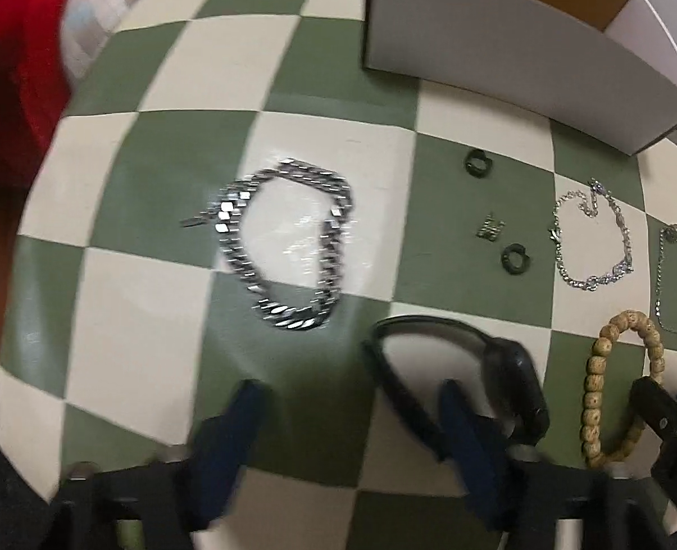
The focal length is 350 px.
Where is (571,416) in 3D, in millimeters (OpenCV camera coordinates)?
(107, 64, 122)

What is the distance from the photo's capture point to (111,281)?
5.21 inches

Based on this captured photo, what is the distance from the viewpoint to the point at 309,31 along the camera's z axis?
156mm

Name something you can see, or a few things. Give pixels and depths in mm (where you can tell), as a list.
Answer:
- black watch [518, 387]: 110 mm
- thick silver chain [284, 245]

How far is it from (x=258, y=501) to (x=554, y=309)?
6.00 inches

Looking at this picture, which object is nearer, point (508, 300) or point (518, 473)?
point (518, 473)

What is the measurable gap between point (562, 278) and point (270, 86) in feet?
0.541

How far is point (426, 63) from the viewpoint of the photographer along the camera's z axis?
5.59 inches

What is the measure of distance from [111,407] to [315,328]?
4.03 inches

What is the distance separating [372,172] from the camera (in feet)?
0.461

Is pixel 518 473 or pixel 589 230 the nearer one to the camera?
pixel 518 473

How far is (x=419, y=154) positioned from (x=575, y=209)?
3.28 inches

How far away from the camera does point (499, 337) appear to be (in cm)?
12.4

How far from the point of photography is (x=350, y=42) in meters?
0.155

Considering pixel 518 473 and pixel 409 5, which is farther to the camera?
pixel 409 5

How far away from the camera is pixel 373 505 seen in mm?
117

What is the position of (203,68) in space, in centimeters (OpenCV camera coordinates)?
(-7.4, -11.2, 15.2)

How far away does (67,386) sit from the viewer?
4.86 inches
